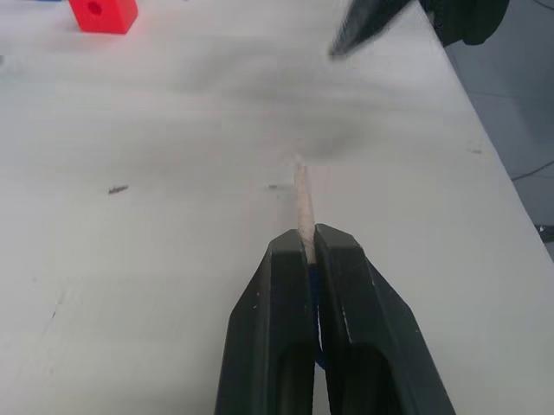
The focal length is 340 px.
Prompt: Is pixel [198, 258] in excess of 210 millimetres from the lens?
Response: no

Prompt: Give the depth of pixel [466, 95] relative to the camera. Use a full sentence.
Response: Pixel [466, 95] is at a depth of 182 millimetres.

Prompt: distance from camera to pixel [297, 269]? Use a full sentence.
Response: In this image, the depth of pixel [297, 269] is roughly 72 millimetres.

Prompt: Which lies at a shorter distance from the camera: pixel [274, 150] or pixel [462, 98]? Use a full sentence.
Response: Comparing how far pixel [274, 150] and pixel [462, 98] are from the camera, the nearer is pixel [274, 150].

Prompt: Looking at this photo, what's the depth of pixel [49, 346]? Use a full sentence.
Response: The picture puts pixel [49, 346] at a depth of 95 millimetres.

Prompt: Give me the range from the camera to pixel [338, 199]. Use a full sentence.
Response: The range from the camera to pixel [338, 199] is 131 millimetres.

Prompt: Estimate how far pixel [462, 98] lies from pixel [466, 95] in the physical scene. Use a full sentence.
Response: The straight-line distance between pixel [466, 95] and pixel [462, 98] is 5 millimetres.

